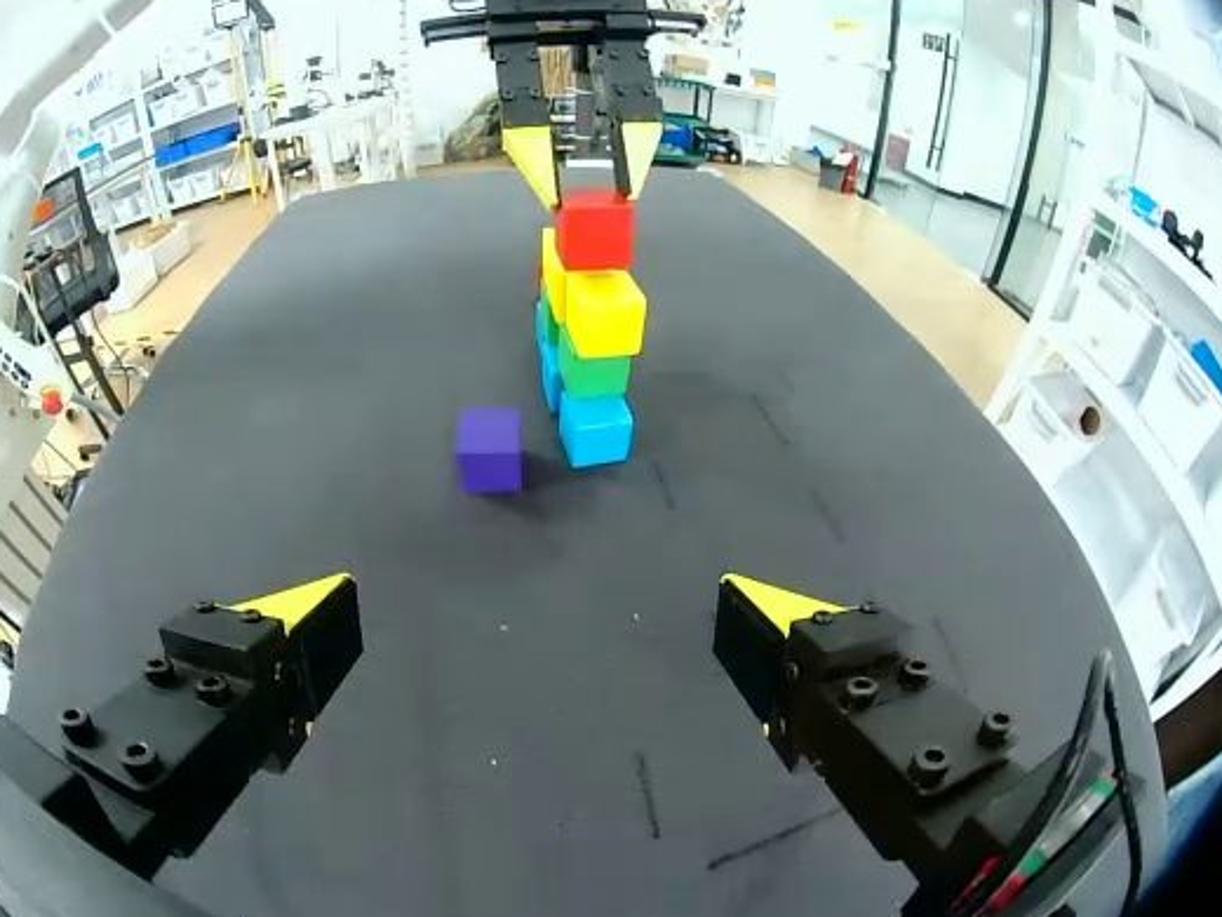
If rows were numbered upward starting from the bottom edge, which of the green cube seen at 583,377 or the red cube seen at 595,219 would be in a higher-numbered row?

The red cube.

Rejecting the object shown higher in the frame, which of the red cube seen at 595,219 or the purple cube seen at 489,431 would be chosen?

The purple cube.

